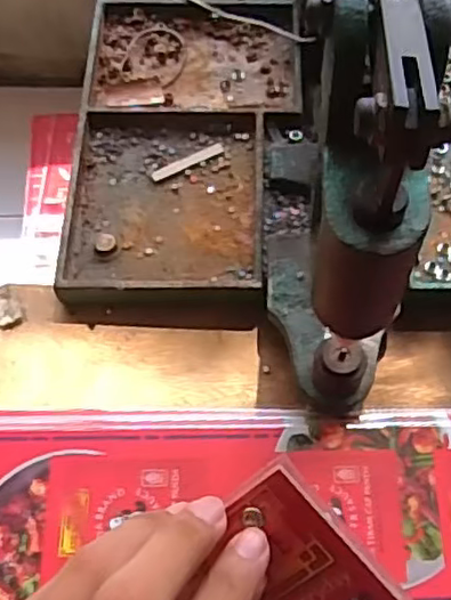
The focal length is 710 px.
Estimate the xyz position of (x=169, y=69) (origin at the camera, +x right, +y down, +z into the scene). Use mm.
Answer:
(-42, -178, 556)

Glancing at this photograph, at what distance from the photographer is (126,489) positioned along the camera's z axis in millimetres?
407

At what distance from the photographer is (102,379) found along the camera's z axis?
0.452 meters

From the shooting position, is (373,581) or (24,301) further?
(24,301)

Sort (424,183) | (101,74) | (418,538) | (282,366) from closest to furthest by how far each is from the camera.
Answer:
(424,183), (418,538), (282,366), (101,74)

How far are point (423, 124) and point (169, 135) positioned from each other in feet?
1.122

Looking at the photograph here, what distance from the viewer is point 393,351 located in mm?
455

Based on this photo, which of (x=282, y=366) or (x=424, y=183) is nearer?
(x=424, y=183)

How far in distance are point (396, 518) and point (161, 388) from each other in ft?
0.535

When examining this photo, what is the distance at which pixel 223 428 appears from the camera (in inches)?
16.63

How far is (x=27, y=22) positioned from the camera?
152.0 cm

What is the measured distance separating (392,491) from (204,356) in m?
0.145

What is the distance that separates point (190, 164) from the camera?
51.0 cm

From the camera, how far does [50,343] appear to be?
0.467 meters

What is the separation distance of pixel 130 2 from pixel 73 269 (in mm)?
245

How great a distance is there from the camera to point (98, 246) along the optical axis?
477 mm

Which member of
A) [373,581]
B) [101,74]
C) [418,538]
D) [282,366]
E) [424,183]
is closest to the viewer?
[373,581]

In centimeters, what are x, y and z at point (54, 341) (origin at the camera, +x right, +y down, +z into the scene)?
(-10.9, 2.7, 46.8)

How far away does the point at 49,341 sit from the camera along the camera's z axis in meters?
0.468

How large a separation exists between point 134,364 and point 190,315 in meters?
0.047

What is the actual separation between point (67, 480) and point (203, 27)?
367 mm

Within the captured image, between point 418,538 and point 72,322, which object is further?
point 72,322

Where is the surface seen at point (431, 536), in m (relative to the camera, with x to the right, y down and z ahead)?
(0.117, 0.135, 0.391)
